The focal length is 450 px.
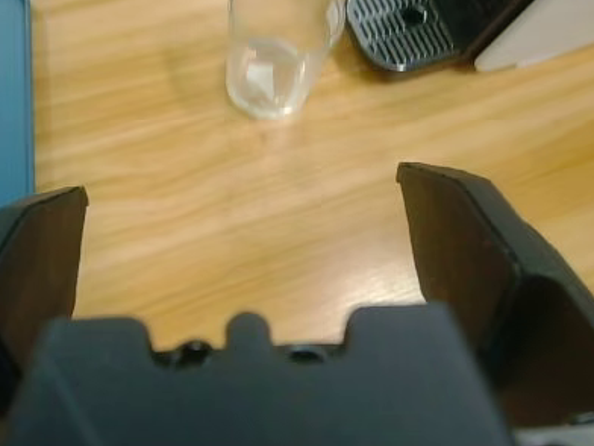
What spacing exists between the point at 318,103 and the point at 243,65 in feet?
0.27

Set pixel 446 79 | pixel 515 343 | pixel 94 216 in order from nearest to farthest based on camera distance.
1. pixel 515 343
2. pixel 94 216
3. pixel 446 79

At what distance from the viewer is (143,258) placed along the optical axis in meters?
0.30

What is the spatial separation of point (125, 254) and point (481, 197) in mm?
255

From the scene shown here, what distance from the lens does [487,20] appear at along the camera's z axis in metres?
0.34

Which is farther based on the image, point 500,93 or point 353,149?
point 500,93

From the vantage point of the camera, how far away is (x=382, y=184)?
354 millimetres

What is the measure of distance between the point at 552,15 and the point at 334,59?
0.15 metres

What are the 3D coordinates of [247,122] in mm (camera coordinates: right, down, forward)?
(-38, -77, 342)

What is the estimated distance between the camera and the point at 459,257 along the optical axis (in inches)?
3.90

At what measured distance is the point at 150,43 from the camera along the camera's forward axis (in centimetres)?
34.0

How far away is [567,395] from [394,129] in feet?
1.02

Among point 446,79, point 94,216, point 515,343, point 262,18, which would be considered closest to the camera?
point 515,343

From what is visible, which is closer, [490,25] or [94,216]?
[94,216]

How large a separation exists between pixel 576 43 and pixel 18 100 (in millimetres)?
452

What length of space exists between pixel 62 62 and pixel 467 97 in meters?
0.32

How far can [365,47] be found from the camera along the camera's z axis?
352mm

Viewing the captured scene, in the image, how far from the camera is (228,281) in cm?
30.9

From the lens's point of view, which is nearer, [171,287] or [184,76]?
[171,287]

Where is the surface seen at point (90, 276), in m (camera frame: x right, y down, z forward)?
(-0.139, 0.036, 0.288)

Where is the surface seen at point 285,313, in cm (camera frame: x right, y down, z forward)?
(-0.8, 6.2, 31.3)

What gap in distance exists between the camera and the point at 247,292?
0.31 metres

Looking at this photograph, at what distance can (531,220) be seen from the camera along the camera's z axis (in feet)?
1.23
